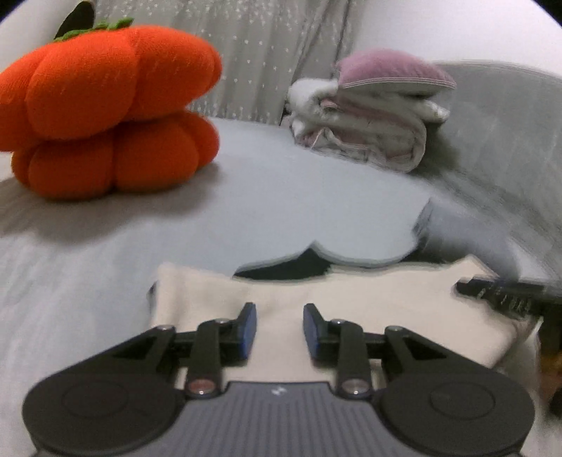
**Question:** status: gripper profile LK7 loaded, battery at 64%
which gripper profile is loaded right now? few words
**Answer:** Profile LK7

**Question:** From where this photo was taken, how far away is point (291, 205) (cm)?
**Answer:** ~35.8 cm

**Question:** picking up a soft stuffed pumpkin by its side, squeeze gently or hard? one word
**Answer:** Gently

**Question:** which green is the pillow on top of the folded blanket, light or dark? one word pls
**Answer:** Pink

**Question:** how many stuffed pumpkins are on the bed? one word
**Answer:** Two

